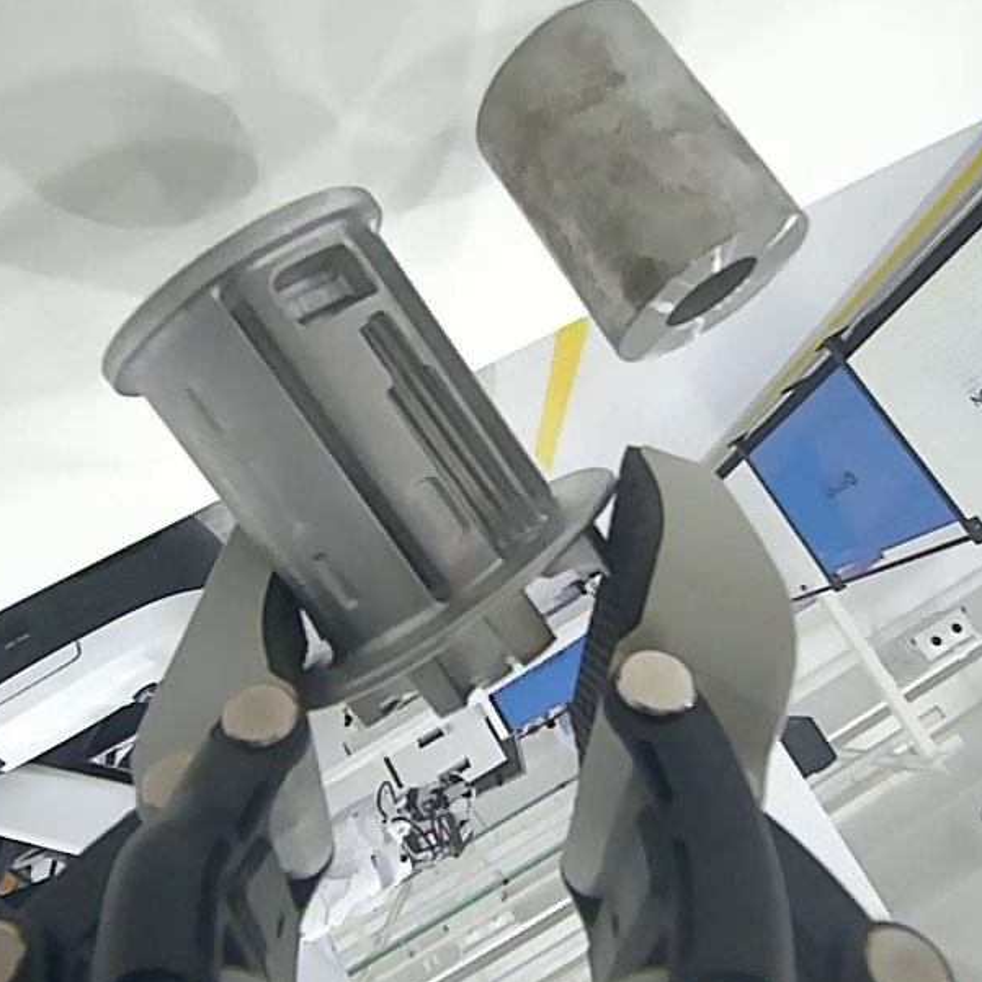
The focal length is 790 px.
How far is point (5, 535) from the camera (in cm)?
18.5
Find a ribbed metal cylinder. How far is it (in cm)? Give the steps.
Position in the image: (329, 437)
Edge pixels: (234, 236), (509, 667)
Size in the image = √((509 − 234)² + (667 − 236)²) = 511 px
Real size ≈ 6.2 cm
Depth = focal length × real size ÷ size in the image = 790 × 6.2 ÷ 511 = 9.6 cm
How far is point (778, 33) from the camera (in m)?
0.164
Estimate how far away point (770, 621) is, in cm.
9.5
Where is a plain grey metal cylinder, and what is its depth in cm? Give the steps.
Position in the image: (636, 175)
Edge pixels: (521, 43), (734, 313)
Size in the image = √((734 − 521)² + (313 − 43)²) = 344 px
Real size ≈ 6.1 cm
Depth = focal length × real size ÷ size in the image = 790 × 6.1 ÷ 344 = 14.0 cm
